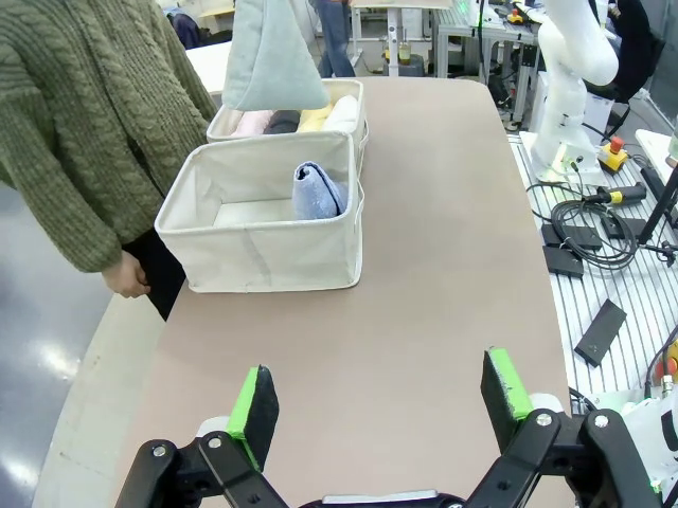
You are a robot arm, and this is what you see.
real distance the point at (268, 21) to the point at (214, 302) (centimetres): 41.5
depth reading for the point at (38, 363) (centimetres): 154.0
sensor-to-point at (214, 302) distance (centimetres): 58.5
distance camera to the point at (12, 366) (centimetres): 152.7
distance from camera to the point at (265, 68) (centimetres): 41.0
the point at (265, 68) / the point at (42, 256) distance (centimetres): 253.2
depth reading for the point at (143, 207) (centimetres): 65.8
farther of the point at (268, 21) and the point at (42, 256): point at (42, 256)
